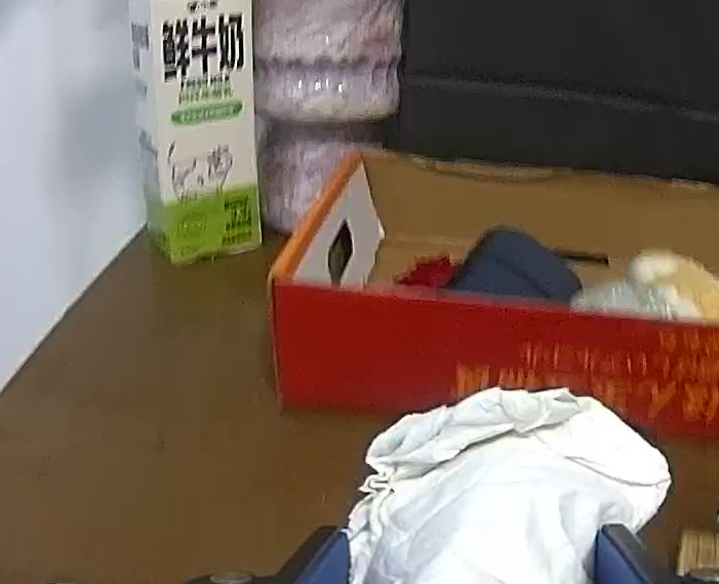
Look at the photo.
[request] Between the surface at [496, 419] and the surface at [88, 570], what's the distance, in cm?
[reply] 20.0cm
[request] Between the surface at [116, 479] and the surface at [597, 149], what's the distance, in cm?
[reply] 38.9cm
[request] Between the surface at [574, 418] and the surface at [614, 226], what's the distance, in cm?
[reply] 40.0cm
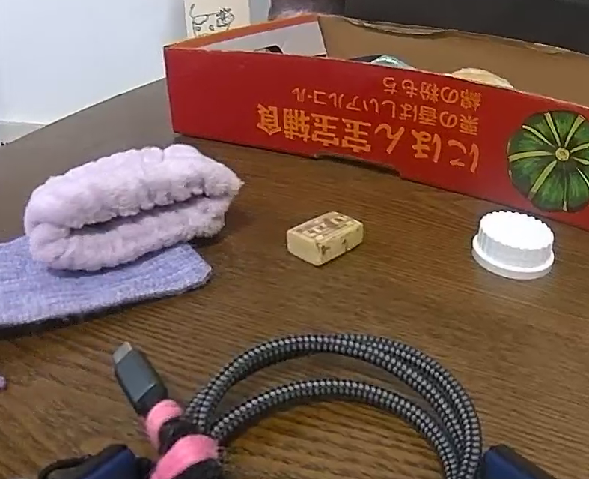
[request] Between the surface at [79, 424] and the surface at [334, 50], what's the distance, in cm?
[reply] 48.5cm
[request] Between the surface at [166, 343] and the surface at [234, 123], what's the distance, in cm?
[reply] 21.9cm
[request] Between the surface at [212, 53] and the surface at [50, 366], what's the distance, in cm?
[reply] 25.0cm
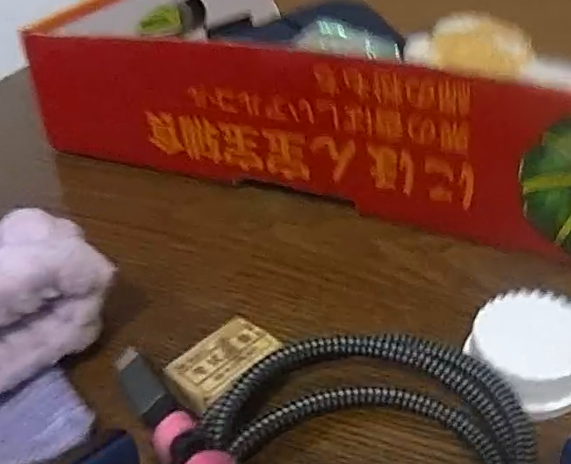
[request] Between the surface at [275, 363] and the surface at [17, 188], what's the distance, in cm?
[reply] 20.8cm
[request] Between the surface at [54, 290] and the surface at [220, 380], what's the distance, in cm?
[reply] 6.0cm
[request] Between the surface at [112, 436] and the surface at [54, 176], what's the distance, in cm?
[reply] 23.2cm
